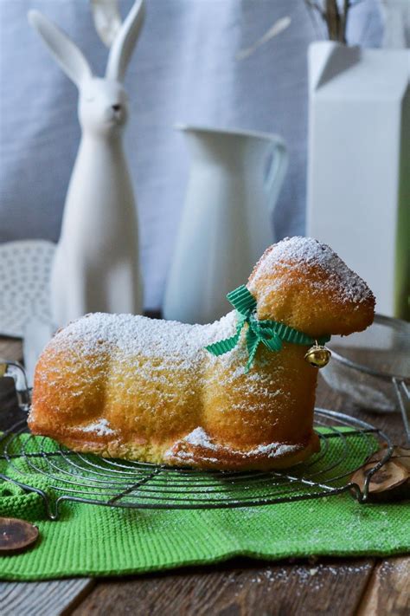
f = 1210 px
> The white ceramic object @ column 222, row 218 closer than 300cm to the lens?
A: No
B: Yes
B
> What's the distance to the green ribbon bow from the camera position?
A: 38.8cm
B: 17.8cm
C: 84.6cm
C
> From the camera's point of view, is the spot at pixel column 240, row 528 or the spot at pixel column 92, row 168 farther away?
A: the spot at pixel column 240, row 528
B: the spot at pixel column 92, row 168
B
